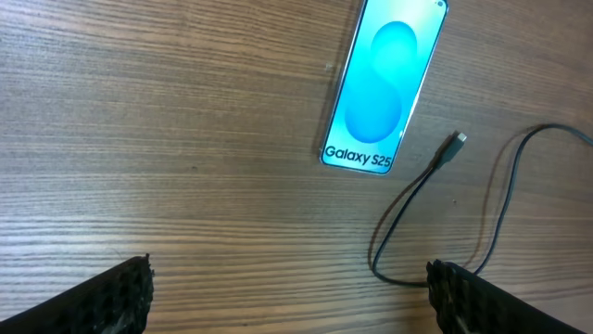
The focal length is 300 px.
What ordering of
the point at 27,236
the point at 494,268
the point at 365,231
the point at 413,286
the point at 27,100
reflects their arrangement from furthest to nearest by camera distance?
1. the point at 494,268
2. the point at 413,286
3. the point at 365,231
4. the point at 27,236
5. the point at 27,100

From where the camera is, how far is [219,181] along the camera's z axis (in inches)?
9.26

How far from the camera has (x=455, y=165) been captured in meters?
0.301

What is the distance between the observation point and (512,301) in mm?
67

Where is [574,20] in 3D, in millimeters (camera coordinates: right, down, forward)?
(263, -139, 282)

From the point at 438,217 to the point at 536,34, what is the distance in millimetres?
195

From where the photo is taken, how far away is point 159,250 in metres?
0.241

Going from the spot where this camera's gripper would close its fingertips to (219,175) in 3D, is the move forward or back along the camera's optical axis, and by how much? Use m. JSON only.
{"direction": "forward", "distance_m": 0.138}

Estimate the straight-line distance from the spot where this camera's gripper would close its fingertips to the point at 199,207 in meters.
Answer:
0.162

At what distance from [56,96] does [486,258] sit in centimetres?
45.3

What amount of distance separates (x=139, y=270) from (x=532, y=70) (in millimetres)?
362

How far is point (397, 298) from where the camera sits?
0.348 metres

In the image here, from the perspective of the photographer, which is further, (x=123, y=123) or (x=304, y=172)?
(x=304, y=172)

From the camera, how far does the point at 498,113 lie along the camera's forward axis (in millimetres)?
294

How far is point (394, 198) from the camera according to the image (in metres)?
0.293

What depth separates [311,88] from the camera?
0.231 metres

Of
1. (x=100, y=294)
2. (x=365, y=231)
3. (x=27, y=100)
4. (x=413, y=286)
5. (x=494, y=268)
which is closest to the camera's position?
(x=100, y=294)

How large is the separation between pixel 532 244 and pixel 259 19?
0.432 meters

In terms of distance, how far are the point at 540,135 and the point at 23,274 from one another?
1.602ft

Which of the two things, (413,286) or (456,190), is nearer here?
(456,190)

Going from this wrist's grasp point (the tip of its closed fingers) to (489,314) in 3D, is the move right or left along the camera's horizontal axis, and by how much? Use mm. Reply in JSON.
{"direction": "right", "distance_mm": 47}

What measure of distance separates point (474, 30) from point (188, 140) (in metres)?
0.254

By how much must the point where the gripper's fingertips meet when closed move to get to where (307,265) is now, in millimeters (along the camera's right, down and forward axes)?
(11, 61, 196)

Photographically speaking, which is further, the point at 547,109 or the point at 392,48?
the point at 547,109

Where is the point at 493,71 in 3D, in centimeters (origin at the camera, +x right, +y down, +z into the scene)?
(18.2, -8.9, 27.5)

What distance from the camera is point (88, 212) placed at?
0.215m

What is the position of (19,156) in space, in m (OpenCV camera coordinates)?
(-0.177, -0.007, 0.190)
